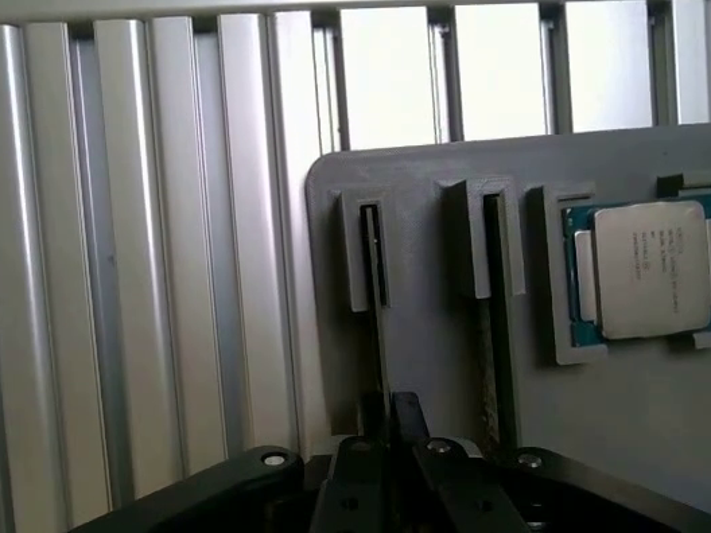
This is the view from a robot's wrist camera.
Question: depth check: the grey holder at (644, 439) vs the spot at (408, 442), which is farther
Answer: The grey holder at (644, 439).

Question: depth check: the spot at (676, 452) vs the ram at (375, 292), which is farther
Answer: The spot at (676, 452).

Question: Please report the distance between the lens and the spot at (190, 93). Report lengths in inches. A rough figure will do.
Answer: 7 in.

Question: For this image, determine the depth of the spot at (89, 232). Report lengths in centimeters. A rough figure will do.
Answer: 17 cm.

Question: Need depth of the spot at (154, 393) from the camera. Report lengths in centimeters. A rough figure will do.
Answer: 17 cm.

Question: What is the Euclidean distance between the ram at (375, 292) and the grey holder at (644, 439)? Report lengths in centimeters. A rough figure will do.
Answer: 11 cm.

